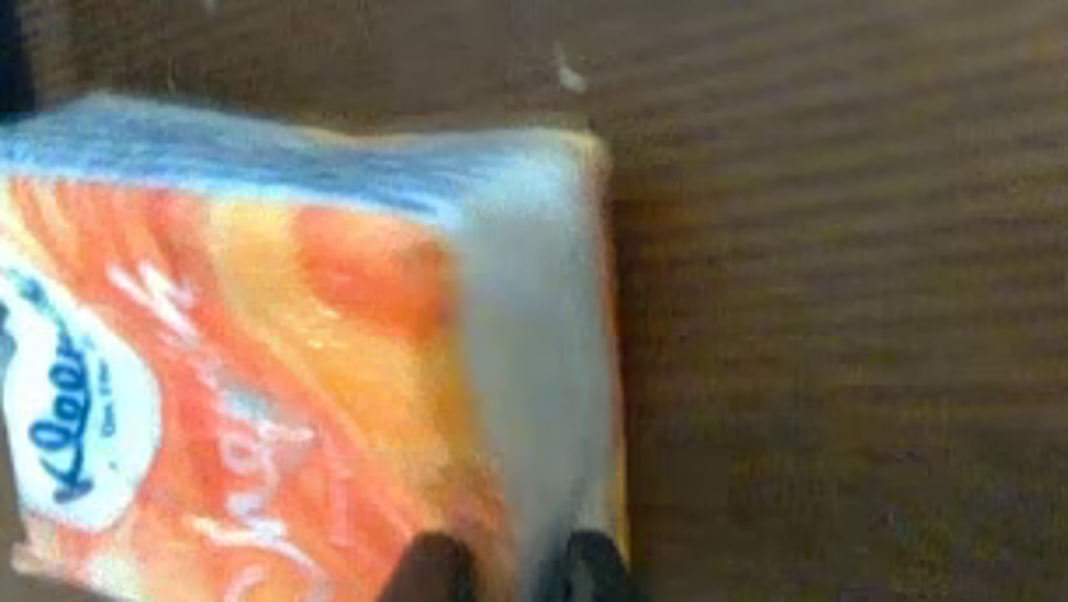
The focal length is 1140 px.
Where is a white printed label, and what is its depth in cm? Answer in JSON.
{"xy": [78, 390], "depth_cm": 11.1}
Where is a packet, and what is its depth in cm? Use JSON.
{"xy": [306, 306], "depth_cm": 9.0}
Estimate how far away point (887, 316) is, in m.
0.09
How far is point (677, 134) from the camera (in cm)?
9.7
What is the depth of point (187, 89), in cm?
13.8
